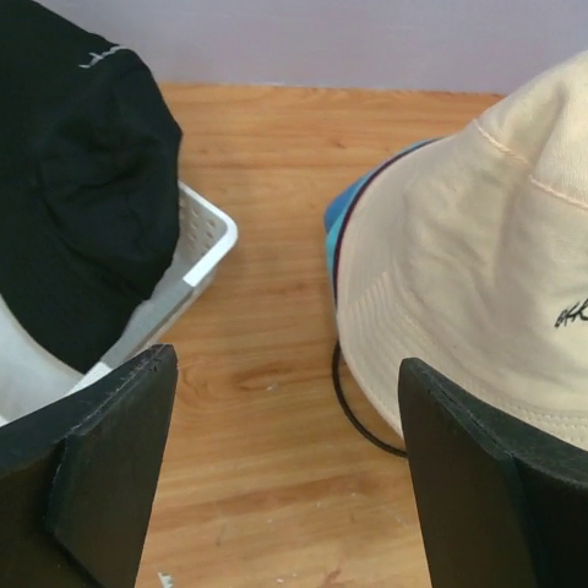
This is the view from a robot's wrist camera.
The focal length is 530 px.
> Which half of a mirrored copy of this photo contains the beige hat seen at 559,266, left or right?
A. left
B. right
A
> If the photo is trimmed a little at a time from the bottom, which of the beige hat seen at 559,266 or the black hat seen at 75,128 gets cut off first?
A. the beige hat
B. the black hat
A
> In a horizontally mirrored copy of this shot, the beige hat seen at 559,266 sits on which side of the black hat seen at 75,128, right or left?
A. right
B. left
B
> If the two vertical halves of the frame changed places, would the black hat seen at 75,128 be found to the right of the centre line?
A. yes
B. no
A
